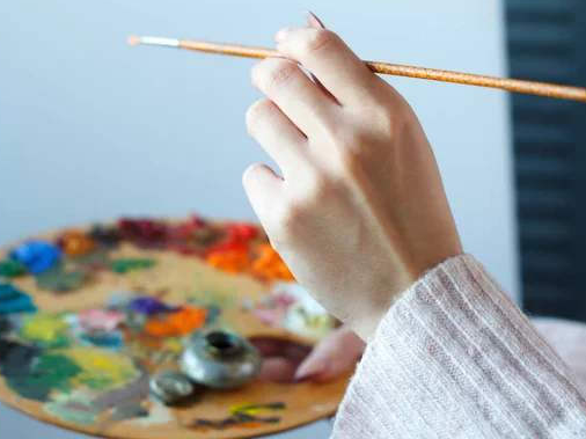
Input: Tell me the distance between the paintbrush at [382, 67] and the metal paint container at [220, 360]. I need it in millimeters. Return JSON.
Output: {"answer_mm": 220}
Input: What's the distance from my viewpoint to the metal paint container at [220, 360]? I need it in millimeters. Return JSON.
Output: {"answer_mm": 755}
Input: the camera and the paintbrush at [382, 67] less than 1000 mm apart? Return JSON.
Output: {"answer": true}
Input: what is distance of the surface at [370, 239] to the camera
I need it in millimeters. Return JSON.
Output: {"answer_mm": 602}
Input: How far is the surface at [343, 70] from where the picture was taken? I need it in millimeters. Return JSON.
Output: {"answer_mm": 603}
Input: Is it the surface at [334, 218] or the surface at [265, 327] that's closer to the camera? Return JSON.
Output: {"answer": "surface at [334, 218]"}
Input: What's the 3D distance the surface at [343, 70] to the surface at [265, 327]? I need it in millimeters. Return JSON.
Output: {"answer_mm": 269}
